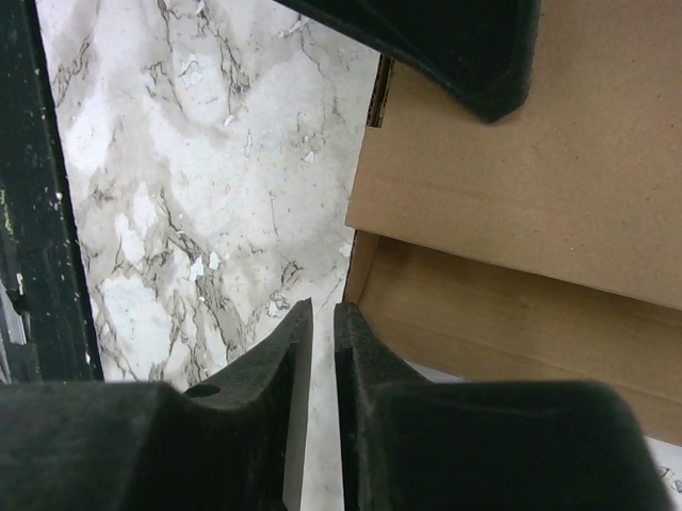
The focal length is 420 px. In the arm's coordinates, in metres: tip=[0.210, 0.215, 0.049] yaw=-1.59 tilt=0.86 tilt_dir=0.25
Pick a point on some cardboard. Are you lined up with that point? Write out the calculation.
Cardboard: pixel (562, 191)
Going straight down, the gripper lands at: (350, 293)
Gap right in the image ≈ 0.072 m
Gap up in the image ≈ 0.038 m
Image right, in the arm's axes = (cos(yaw), sin(yaw)) = (cos(-1.59), sin(-1.59)) = (-0.019, -1.000)
Image up, in the arm's axes = (-sin(yaw), cos(yaw)) = (1.000, -0.019)
Move = gap right × image right + gap up × image up = 0.072 × (-0.019, -1.000) + 0.038 × (1.000, -0.019) = (0.037, -0.073) m
Goal = tip + move = (0.210, 0.215) + (0.037, -0.073) = (0.247, 0.142) m
Length of the move = √(0.037² + (-0.073)²) = 0.082 m
Lined up (within 0.02 m)? 0.082 ≥ 0.02, so no
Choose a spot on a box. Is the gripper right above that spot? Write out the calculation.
Box: pixel (505, 224)
Going straight down, the gripper lands at: (350, 293)
Gap right in the image ≈ 0.058 m
Gap up in the image ≈ 0.029 m
Image right, in the arm's axes = (cos(yaw), sin(yaw)) = (cos(-1.59), sin(-1.59)) = (-0.019, -1.000)
Image up, in the arm's axes = (-sin(yaw), cos(yaw)) = (1.000, -0.019)
Move = gap right × image right + gap up × image up = 0.058 × (-0.019, -1.000) + 0.029 × (1.000, -0.019) = (0.028, -0.059) m
Goal = tip + move = (0.210, 0.215) + (0.028, -0.059) = (0.238, 0.156) m
Length of the move = √(0.028² + (-0.059)²) = 0.065 m
Lined up (within 0.02 m)? 0.065 ≥ 0.02, so no
